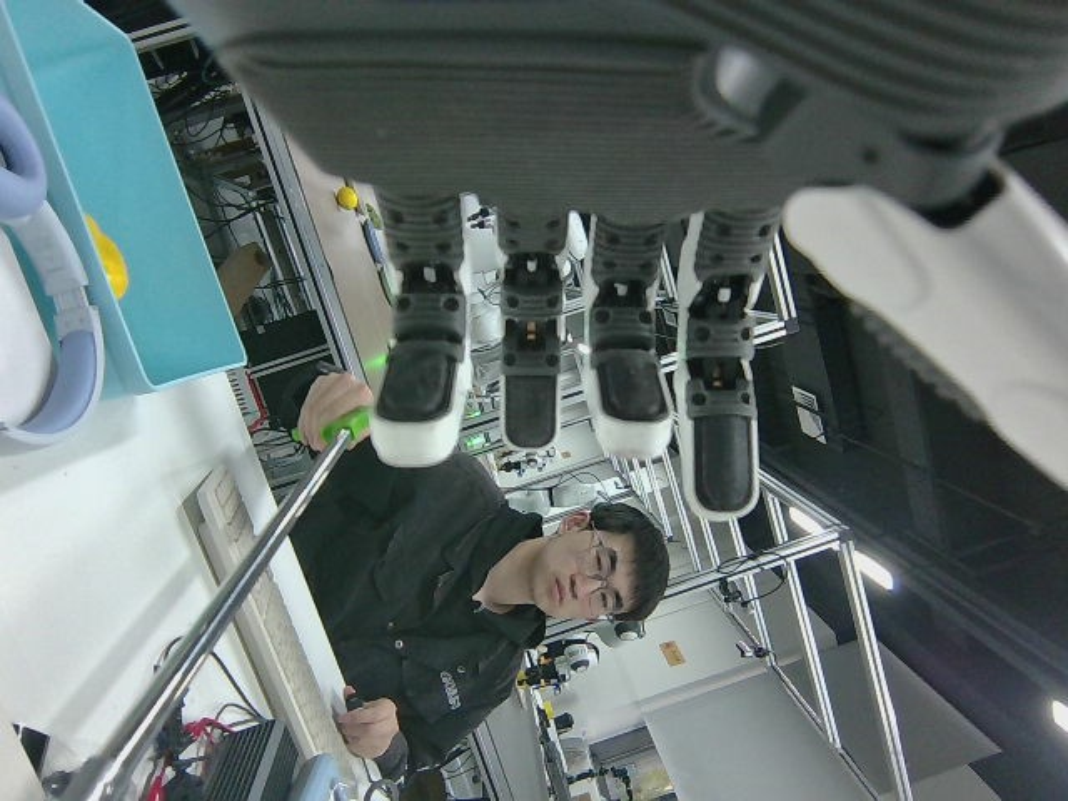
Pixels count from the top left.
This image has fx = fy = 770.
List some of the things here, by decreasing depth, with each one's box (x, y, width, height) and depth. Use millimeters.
1. eyeglasses: [582, 521, 40, 96], 1123 mm
2. white keyboard: [197, 467, 168, 319], 804 mm
3. light blue plastic bin: [0, 0, 245, 392], 686 mm
4. yellow object: [85, 215, 43, 84], 634 mm
5. black electronic device: [204, 721, 96, 80], 621 mm
6. white headphones: [0, 95, 103, 351], 489 mm

